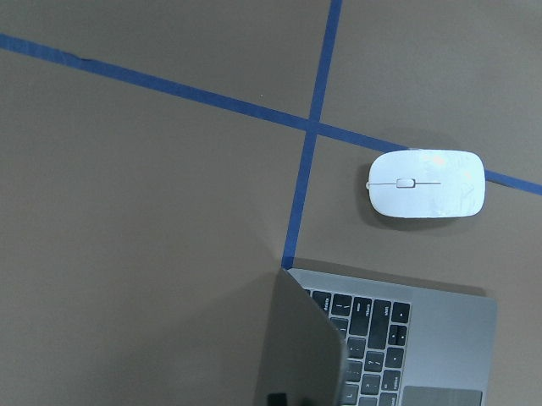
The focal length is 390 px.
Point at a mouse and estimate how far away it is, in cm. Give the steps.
Pixel: (415, 183)
Endpoints: (367, 183), (484, 183)
Size in pixels = 484 - 367 = 117 px
Actual size ~ 10.5 cm
Distance from the camera = focal length * actual size / size in pixels = 390 * 10.5 / 117 = 35.0 cm
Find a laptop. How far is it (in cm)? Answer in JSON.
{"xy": [371, 363], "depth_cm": 31.9}
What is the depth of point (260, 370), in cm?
30.8
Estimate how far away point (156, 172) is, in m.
0.294
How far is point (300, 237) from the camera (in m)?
0.320
